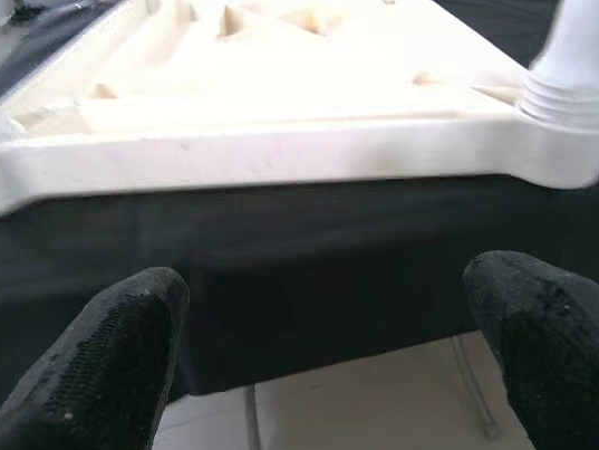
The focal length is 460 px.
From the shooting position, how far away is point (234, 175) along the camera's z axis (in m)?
0.263

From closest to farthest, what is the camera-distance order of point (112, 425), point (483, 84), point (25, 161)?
point (112, 425) → point (25, 161) → point (483, 84)

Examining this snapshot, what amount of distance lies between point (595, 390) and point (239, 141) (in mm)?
219

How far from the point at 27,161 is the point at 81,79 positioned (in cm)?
9.1

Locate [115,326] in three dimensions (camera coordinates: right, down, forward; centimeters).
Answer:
(-2.9, 1.6, 7.2)

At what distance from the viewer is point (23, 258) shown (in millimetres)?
223

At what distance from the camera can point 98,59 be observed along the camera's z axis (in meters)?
0.340

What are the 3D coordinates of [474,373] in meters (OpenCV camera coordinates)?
(0.342, 0.290, 0.884)

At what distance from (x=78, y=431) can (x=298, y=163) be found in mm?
217

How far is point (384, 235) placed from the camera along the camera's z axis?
24.8cm

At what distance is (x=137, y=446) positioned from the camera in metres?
0.071

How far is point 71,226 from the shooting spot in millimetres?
240

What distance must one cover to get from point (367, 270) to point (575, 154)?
133mm

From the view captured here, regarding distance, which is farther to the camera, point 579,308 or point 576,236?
point 576,236

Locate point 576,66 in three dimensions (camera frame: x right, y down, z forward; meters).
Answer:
(0.147, -0.084, 0.240)

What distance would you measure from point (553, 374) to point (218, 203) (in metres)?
0.203

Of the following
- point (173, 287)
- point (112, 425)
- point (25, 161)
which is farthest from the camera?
point (25, 161)

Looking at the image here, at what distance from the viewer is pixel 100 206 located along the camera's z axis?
0.832 ft

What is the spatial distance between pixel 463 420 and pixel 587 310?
34.19 inches

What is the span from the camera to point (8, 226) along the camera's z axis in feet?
0.797

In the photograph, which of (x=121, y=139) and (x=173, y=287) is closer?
(x=173, y=287)

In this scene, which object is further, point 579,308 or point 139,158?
point 139,158

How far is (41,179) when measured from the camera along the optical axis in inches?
9.78
